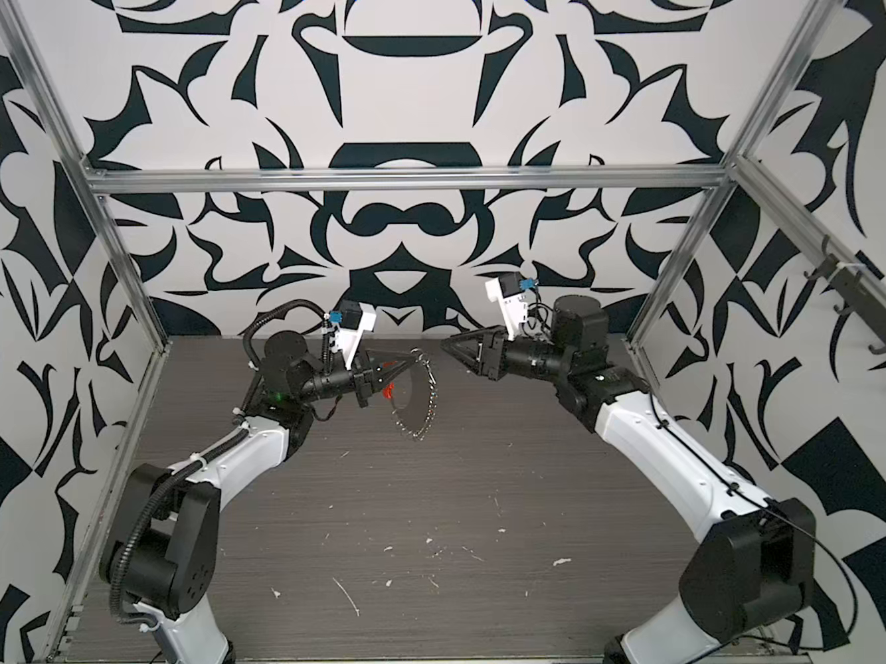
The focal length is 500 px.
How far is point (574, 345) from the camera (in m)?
0.639
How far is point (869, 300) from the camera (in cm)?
66.2
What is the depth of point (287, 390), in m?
0.675
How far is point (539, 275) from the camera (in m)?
1.162
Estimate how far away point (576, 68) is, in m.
0.834
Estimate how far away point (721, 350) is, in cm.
99.4
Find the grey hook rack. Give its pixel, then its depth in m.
(859, 295), 0.663 m
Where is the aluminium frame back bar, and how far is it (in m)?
(702, 179), 0.978 m
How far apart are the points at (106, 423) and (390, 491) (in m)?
0.620
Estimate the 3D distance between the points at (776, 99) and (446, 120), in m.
0.547
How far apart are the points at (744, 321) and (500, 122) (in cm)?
57.6
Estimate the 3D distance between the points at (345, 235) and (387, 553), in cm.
65.2
